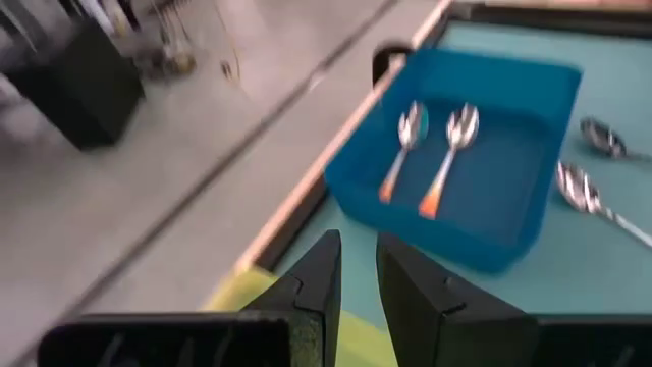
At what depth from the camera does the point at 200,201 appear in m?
1.576

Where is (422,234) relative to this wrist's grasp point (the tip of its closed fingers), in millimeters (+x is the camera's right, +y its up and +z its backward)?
(72, -24, -181)

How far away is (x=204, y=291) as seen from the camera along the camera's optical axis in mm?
1258

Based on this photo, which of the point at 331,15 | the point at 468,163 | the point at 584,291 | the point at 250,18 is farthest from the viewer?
the point at 250,18

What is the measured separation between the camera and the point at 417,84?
1.449 feet

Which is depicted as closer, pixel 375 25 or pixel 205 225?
pixel 205 225

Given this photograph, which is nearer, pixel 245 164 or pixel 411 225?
pixel 411 225

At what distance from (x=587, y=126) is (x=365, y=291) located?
0.299 metres

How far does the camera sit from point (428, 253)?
310 millimetres

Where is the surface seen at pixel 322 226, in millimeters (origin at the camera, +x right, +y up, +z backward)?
(-7, -43, -350)

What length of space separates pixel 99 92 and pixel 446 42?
6.788 ft

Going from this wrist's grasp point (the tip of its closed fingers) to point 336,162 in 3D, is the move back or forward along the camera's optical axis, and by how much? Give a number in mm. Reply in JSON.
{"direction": "forward", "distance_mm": 219}

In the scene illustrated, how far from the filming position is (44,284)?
1.408 metres

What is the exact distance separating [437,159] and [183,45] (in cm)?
293.0

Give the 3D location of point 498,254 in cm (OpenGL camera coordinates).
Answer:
(13.1, -5.2, -25.3)

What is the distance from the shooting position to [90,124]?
185.3 centimetres

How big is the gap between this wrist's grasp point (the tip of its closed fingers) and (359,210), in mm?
210

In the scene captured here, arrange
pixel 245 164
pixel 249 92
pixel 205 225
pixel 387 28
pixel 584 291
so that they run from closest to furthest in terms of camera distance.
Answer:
pixel 584 291 < pixel 205 225 < pixel 245 164 < pixel 249 92 < pixel 387 28

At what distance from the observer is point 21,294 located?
139.4 cm

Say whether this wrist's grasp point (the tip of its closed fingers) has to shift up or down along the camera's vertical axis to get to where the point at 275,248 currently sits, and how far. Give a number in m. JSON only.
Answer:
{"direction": "down", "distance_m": 0.042}

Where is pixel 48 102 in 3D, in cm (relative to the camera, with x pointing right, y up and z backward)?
(-148.0, 44.3, -172.3)

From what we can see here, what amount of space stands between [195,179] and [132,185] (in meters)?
0.363

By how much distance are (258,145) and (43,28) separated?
4.804 feet

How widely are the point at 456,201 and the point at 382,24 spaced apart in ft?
7.926

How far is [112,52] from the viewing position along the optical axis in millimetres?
2071

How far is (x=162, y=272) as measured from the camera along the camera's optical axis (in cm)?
134.5

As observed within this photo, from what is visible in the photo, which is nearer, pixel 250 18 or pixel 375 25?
pixel 375 25
